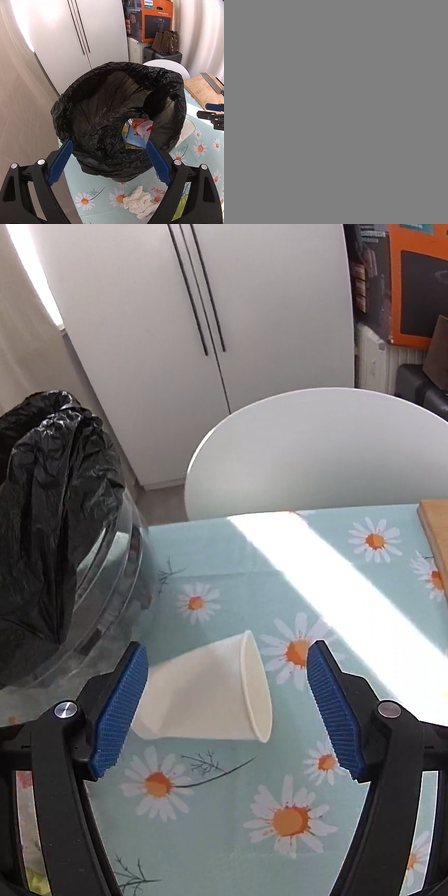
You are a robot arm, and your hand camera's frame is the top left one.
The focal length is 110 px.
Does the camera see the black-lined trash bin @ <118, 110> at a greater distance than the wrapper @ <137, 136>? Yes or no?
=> yes
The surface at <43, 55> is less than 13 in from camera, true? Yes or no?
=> no
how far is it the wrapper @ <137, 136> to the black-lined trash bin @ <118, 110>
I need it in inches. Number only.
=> 4.8
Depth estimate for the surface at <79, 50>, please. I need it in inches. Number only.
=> 37.0
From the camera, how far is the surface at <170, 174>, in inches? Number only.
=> 2.3
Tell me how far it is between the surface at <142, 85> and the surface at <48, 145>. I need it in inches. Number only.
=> 25.0
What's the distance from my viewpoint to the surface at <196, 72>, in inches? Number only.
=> 31.6
